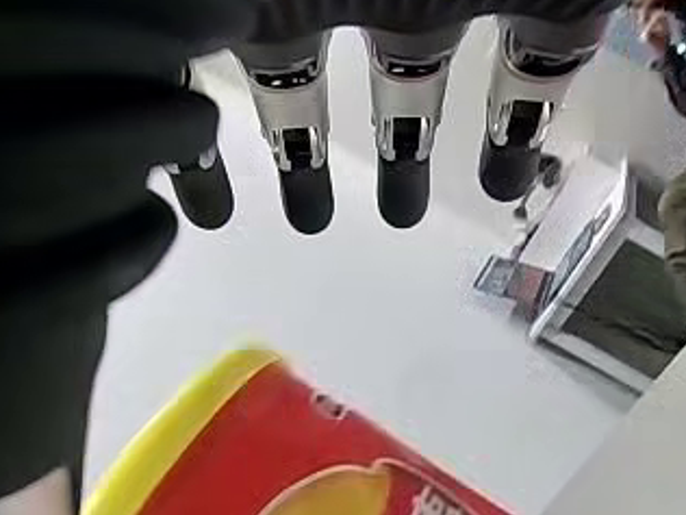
In camera coordinates, the point at (202,109) has a depth of 63 mm.
In camera coordinates, the point at (515,61) has a depth of 122 mm.
In camera coordinates, the point at (148,503) has a depth of 103 mm.
In camera coordinates, the point at (537,103) has a depth of 134 mm.
In camera coordinates, the point at (537,11) has a depth of 94 mm.
